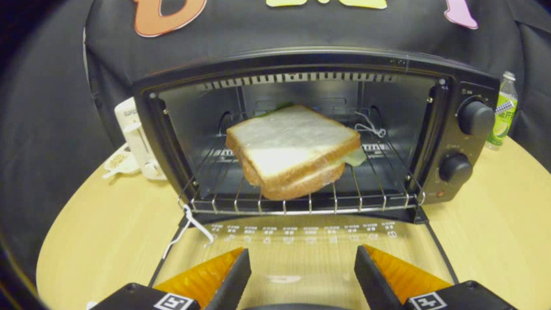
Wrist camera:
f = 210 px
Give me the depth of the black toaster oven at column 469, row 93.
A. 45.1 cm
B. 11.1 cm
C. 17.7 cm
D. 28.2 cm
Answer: B
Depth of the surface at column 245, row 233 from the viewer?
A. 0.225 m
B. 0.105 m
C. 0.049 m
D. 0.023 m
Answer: A
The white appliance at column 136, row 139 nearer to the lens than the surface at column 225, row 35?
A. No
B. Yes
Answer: B
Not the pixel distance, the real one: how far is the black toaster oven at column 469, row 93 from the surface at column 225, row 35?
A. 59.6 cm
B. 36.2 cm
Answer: A
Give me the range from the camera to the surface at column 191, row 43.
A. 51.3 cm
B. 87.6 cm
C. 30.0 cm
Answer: A
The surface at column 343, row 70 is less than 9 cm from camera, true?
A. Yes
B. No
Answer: B
